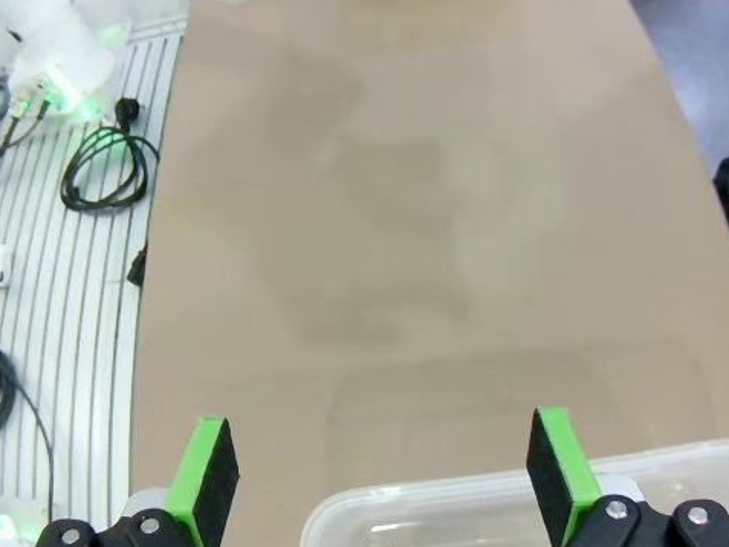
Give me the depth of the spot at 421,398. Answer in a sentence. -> The spot at 421,398 is at a depth of 46 cm.
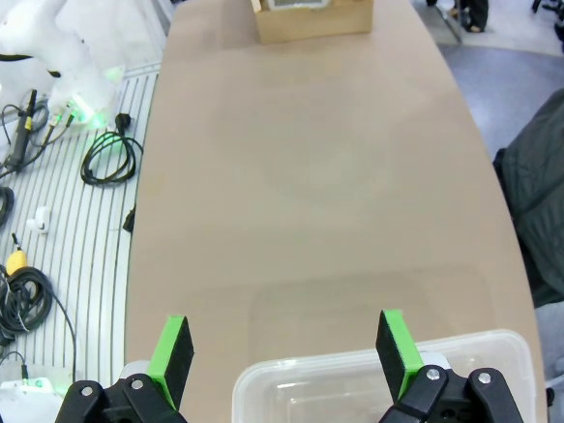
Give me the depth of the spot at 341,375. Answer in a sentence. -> The spot at 341,375 is at a depth of 38 cm.
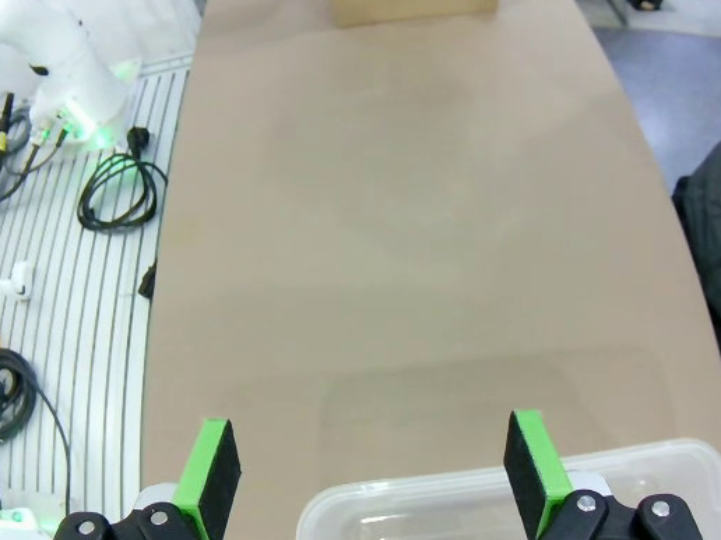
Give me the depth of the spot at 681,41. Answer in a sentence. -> The spot at 681,41 is at a depth of 188 cm.
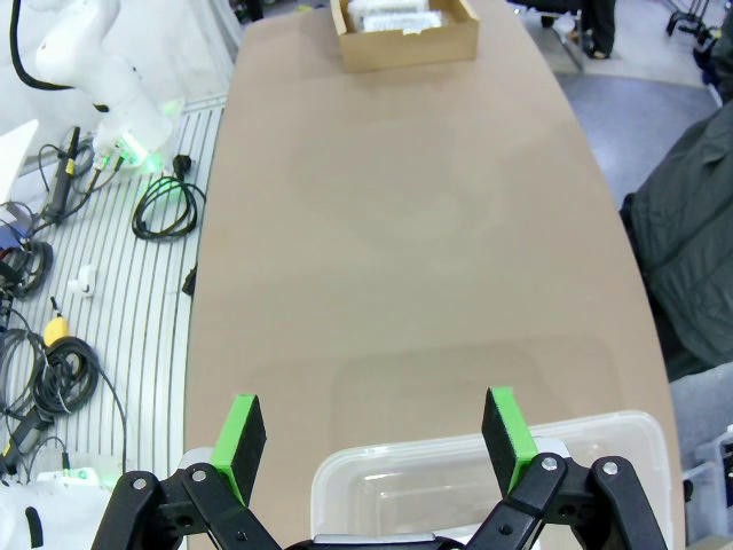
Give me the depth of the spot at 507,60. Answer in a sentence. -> The spot at 507,60 is at a depth of 67 cm.
